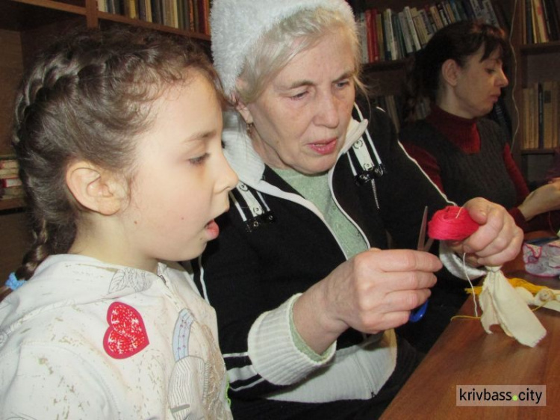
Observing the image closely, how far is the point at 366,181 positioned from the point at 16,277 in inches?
32.9

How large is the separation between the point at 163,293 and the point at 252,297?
0.27 metres

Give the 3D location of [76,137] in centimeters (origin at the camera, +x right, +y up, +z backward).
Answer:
(-31, 11, -71)

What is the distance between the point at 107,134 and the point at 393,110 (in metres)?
2.77

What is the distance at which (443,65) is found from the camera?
2.18m

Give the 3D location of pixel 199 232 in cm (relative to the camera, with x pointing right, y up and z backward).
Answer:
(-14, -4, -78)

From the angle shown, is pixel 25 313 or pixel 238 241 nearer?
pixel 25 313

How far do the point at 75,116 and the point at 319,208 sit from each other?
0.67 metres

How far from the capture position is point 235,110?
3.79 ft

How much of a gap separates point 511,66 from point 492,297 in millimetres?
2377

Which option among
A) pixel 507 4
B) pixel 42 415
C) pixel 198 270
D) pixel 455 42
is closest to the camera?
pixel 42 415

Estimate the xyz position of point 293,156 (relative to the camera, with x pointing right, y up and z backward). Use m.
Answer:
(0.03, 0.13, -1.10)

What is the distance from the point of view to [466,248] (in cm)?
100

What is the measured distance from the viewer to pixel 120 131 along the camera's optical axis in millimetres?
711

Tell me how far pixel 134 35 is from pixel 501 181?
5.68 feet

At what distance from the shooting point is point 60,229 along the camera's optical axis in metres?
0.82

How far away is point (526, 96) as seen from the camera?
2.87m

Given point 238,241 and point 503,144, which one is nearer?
point 238,241

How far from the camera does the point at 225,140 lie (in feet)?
3.86

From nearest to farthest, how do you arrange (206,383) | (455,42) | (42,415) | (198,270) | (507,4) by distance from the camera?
1. (42,415)
2. (206,383)
3. (198,270)
4. (455,42)
5. (507,4)

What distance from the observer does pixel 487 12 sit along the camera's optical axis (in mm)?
2791

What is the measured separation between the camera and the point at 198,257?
102 cm

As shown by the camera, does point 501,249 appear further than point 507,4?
No
